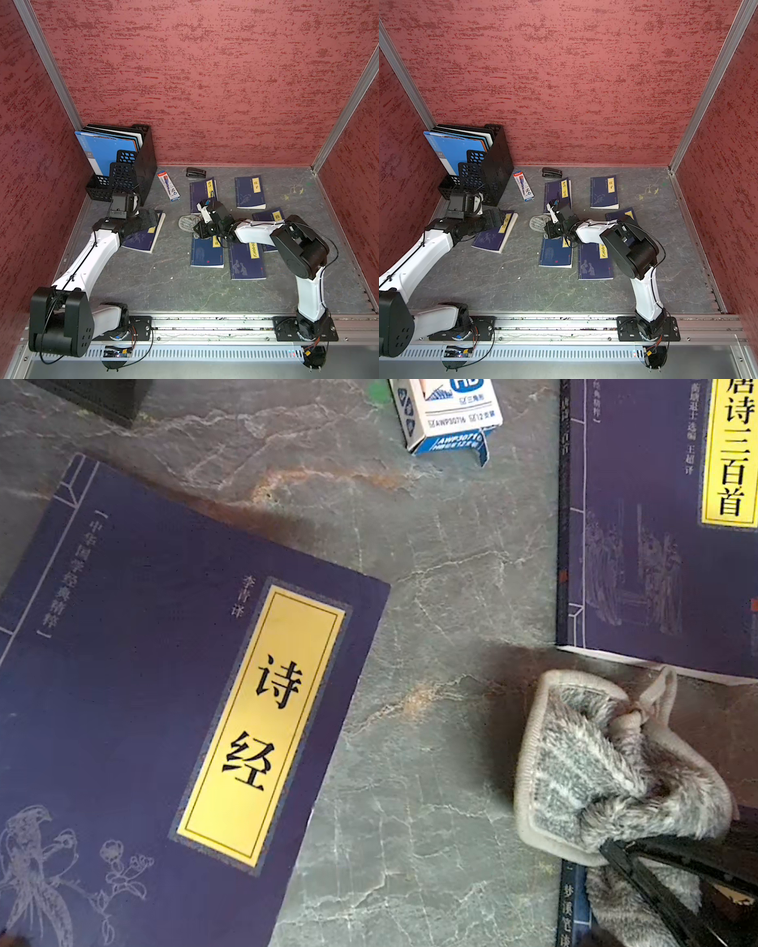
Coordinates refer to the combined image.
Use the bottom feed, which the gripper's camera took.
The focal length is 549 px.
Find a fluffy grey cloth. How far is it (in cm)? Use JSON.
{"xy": [612, 766], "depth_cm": 23.5}
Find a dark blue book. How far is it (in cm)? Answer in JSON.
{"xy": [115, 756], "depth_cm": 19.2}
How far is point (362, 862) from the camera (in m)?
0.23
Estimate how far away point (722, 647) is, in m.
0.30
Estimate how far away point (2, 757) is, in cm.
18.5
